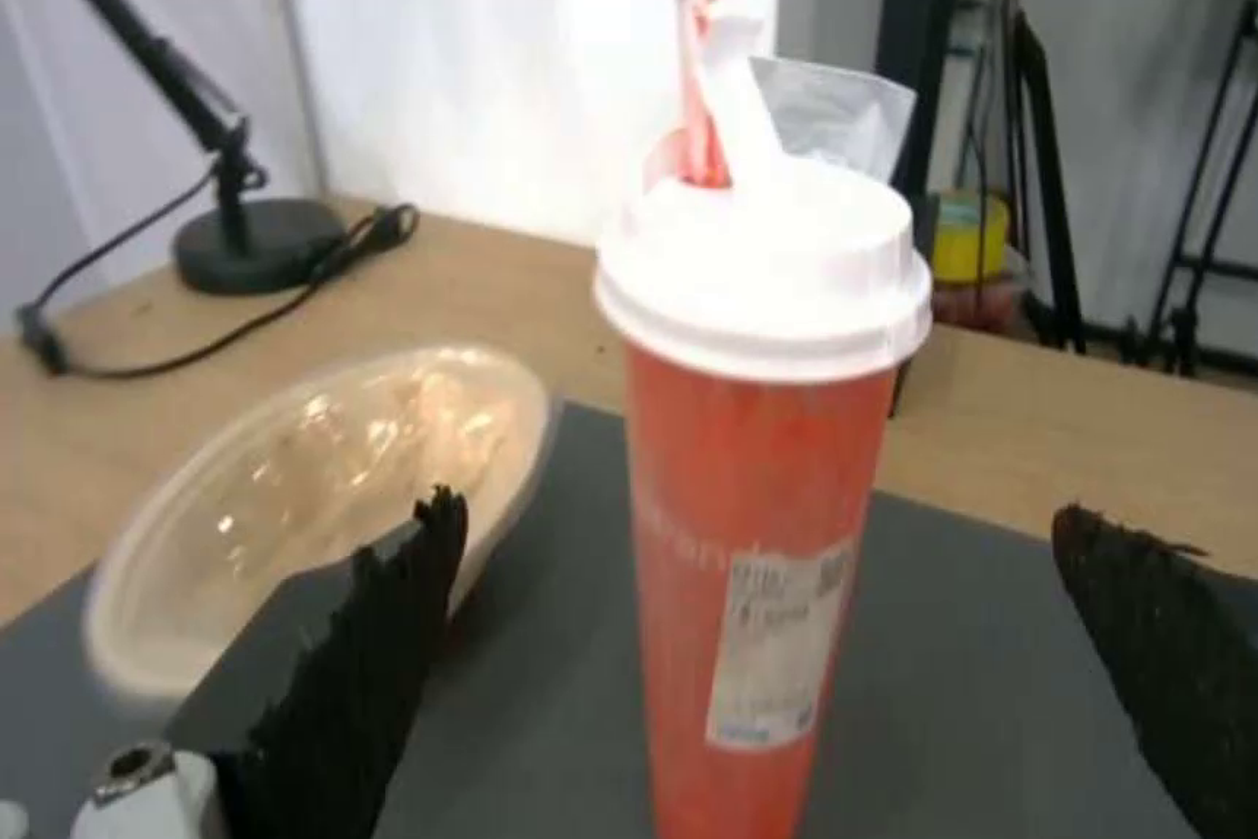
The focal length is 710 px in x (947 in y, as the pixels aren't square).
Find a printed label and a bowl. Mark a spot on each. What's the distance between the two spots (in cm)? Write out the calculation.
Printed label: at (781, 598), depth: about 19.4 cm
Bowl: at (323, 467), depth: about 36.3 cm
Offset in the image plane: about 22.0 cm
Depth offset = 36.3 - 19.4 = 16.9 cm
Distance = sqrt(offset in the image plane^2 + depth offset^2) = sqrt(22.0^2 + 16.9^2) = 27.7 cm
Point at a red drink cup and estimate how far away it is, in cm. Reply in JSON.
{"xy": [771, 311], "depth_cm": 16.1}
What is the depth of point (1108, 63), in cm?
224.4
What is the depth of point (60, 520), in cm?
40.6
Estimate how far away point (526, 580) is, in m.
0.384
